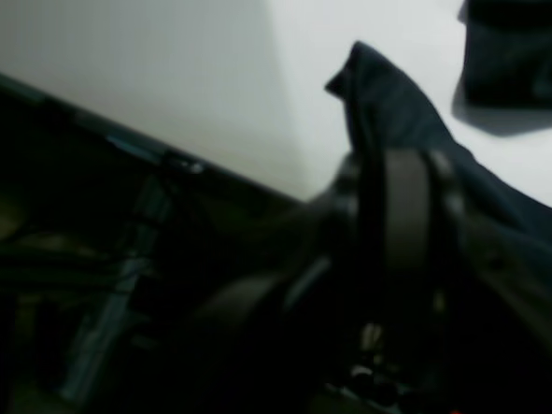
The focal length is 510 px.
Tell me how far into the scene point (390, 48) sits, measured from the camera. Maybe 0.200 metres.
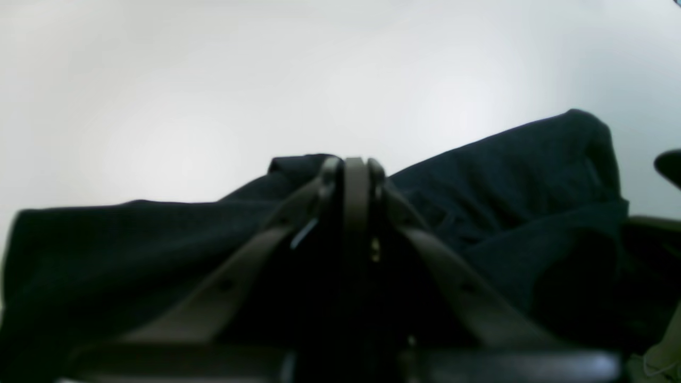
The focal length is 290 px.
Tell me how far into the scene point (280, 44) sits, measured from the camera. Maybe 0.215 metres.
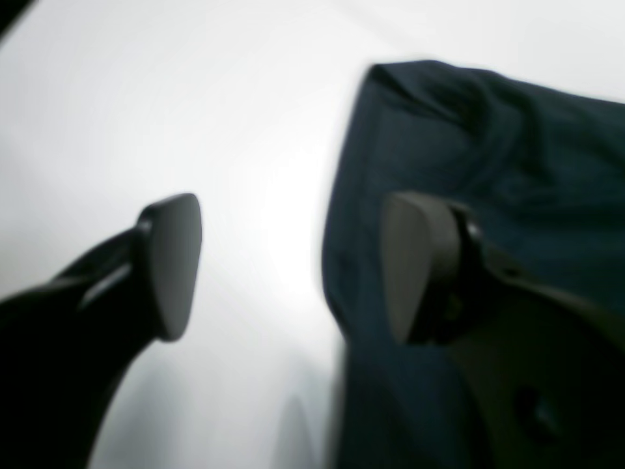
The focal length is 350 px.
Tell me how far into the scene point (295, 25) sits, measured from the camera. Maybe 0.280 metres.
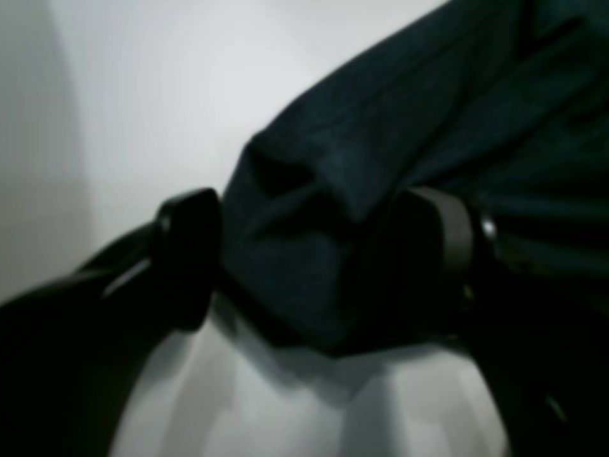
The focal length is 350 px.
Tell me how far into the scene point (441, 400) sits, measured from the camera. Maybe 0.125 metres.
